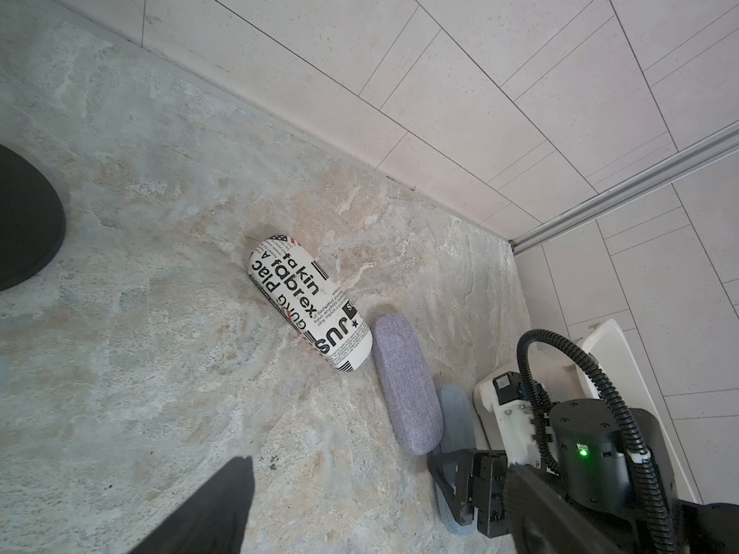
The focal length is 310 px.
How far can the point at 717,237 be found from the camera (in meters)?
0.50

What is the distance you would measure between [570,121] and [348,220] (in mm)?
384

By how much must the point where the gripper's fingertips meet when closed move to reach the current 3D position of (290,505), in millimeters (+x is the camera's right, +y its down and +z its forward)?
(-73, 134, 174)

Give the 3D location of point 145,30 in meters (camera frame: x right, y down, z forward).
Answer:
(-0.237, -0.245, 0.350)

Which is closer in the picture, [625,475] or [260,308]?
[625,475]

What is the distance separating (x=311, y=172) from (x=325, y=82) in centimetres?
10.8

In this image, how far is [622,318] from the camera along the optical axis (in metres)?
0.59

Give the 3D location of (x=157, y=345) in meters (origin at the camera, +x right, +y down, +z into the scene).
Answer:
(-0.170, 0.052, 0.255)

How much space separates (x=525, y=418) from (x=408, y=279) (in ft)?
0.75

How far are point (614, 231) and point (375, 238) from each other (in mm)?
537

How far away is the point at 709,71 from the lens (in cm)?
42.4

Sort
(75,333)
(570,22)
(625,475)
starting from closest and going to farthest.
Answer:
(625,475)
(75,333)
(570,22)

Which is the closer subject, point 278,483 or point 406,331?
point 278,483

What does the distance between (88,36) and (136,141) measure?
0.346 ft

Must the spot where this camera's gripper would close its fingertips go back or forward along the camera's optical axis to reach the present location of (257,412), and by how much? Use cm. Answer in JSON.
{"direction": "forward", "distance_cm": 18.6}

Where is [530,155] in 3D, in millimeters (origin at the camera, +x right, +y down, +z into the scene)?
(282, -197, 535)

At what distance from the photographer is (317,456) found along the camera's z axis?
0.29 metres

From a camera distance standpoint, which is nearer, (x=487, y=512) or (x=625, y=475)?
(x=625, y=475)

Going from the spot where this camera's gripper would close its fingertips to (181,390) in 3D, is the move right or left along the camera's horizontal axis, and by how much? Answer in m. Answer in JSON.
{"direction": "left", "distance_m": 0.155}

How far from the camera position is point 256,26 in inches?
14.11

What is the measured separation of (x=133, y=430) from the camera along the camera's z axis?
0.745 feet

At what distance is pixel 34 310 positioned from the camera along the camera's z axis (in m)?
0.22

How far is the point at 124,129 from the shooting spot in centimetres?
30.1

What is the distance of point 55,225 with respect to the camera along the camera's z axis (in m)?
0.23

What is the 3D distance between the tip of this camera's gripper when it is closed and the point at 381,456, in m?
0.28

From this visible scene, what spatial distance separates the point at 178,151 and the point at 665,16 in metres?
0.57

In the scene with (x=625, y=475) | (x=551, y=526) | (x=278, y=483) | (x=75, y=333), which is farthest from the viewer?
(x=278, y=483)
